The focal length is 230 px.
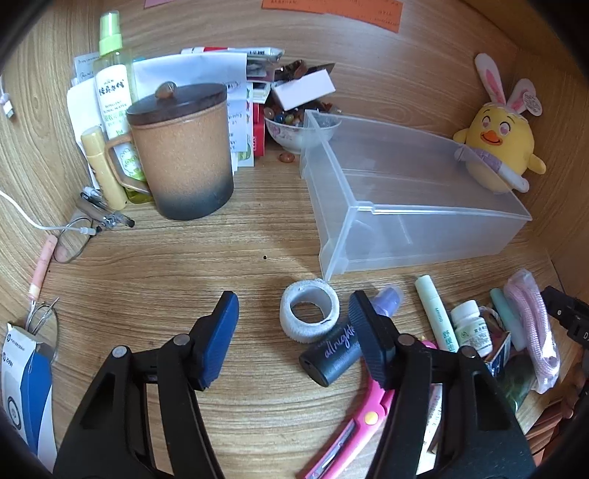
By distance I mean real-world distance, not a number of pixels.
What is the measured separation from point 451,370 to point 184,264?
0.628 feet

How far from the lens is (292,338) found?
138 mm

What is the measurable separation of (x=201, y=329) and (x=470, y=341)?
7.05 inches

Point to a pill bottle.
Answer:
(473,326)

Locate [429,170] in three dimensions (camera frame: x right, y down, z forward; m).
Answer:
(0.203, -0.103, 0.289)

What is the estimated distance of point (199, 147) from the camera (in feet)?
0.503

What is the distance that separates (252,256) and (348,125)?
0.182m

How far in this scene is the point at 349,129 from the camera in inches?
9.37

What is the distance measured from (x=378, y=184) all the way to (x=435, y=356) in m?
0.240

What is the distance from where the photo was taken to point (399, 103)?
0.318m

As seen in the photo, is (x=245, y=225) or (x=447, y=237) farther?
(x=245, y=225)

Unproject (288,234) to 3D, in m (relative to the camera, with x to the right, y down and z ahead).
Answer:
(-0.006, -0.003, 0.204)

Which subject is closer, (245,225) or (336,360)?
(336,360)

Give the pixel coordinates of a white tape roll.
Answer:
(309,317)

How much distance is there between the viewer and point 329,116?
0.737 ft

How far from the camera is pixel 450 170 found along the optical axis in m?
0.288

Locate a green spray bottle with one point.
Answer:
[114,92]

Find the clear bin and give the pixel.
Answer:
(423, 236)

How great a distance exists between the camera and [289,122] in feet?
0.842

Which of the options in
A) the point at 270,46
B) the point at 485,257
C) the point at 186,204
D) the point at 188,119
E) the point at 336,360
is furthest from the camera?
the point at 270,46

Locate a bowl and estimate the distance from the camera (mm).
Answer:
(295, 133), 252 mm

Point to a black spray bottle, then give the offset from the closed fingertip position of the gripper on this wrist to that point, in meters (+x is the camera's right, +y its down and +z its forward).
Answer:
(331, 354), offset (0.020, 0.029, -0.018)

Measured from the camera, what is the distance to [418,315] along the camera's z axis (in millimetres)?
159
